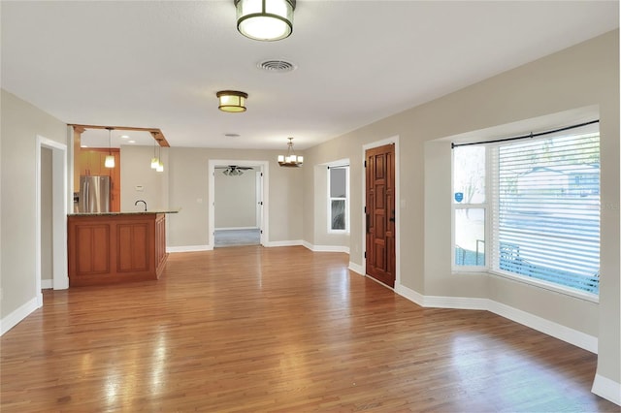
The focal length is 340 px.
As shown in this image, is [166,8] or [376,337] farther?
[376,337]

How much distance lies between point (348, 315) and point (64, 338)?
2873 mm

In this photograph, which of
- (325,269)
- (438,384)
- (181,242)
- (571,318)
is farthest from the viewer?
(181,242)

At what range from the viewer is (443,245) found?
14.1 ft

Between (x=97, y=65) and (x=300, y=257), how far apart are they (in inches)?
211

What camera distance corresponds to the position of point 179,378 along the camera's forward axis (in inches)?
102

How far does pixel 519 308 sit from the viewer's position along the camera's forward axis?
3.72 m

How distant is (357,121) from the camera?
17.5ft

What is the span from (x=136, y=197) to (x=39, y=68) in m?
5.45

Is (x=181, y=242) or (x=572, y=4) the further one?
(x=181, y=242)

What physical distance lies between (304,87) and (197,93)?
1183mm

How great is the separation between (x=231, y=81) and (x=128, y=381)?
2.70 m

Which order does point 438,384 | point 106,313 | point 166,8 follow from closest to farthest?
1. point 166,8
2. point 438,384
3. point 106,313

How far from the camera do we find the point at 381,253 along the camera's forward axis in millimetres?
5402

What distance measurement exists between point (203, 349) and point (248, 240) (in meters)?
6.93

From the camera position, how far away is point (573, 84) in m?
2.63

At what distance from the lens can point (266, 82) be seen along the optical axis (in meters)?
3.38

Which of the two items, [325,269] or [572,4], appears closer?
[572,4]

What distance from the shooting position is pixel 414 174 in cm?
448

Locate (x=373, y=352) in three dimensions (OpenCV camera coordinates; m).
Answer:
(0.55, 1.27, 3.01)

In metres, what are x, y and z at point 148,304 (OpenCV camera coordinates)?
(-2.03, 1.24, 4.34)

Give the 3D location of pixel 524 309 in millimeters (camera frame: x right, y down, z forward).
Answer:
(2275, 1099, 3664)

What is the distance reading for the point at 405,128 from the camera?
4656 mm
